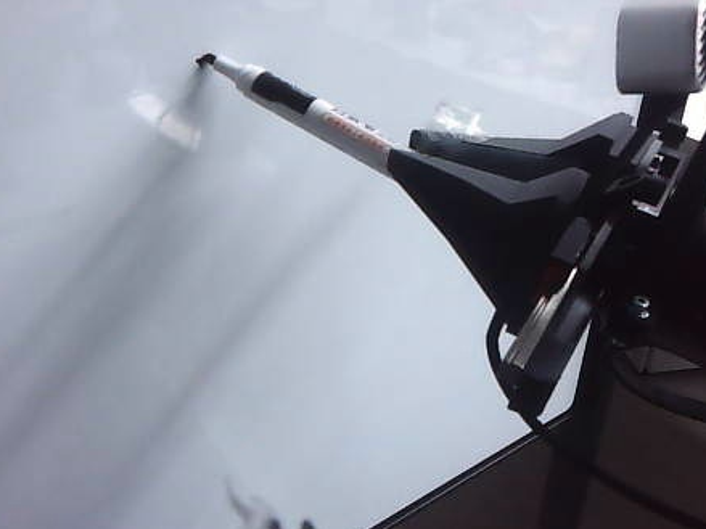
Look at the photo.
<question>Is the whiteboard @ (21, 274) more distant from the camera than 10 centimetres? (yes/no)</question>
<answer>yes</answer>
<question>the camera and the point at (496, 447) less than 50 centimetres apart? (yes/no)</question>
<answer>no</answer>
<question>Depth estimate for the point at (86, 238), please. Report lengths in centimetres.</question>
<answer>The camera is 34.0 centimetres from the point at (86, 238).</answer>
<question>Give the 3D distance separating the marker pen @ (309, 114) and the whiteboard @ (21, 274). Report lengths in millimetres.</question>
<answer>They're about 148 millimetres apart.</answer>
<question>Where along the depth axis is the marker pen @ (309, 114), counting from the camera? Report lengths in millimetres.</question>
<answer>That's 309 millimetres.</answer>
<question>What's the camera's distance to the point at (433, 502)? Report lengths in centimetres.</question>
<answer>Approximately 64.6 centimetres.</answer>
